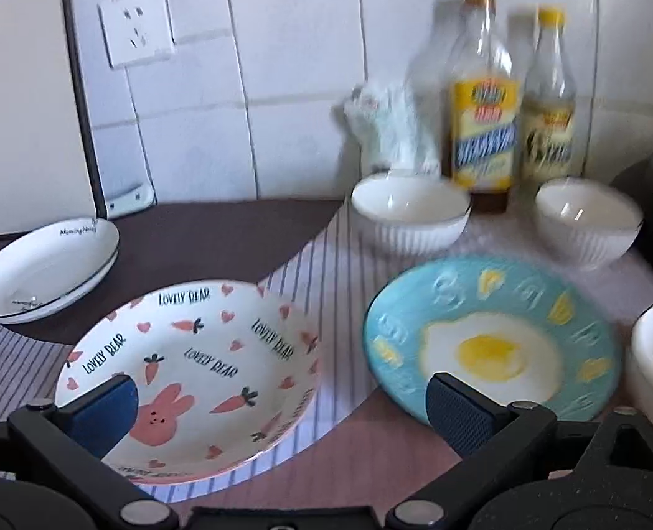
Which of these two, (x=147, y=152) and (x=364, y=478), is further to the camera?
(x=147, y=152)

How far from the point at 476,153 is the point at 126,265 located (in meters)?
0.41

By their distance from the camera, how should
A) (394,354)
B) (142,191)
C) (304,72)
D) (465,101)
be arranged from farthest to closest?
(142,191)
(304,72)
(465,101)
(394,354)

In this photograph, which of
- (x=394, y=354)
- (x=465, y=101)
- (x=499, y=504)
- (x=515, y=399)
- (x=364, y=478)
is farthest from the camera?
(x=465, y=101)

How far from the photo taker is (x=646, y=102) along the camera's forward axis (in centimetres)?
49.5

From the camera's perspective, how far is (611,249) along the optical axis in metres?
0.39

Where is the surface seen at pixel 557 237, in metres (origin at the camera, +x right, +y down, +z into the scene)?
(0.227, -0.027, 0.417)

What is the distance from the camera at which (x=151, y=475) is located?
244mm

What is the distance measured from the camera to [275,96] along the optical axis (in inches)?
21.38

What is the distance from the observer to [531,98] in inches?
18.55

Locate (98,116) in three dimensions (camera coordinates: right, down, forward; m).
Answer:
(-0.305, -0.207, 0.558)

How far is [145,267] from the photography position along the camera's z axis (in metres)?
0.48

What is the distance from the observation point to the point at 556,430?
0.282 feet

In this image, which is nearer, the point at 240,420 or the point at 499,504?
the point at 499,504

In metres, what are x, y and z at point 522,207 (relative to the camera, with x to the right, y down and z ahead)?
(0.243, -0.071, 0.537)

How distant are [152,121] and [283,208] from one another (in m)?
0.21

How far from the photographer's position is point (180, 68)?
0.52 metres

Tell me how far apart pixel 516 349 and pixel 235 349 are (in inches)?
8.78

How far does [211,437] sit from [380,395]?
12.1 cm

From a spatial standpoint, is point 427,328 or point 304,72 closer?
point 427,328

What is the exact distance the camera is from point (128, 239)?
1.773ft

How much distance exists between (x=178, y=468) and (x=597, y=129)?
61.2 cm

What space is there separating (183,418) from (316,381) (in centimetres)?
9.9
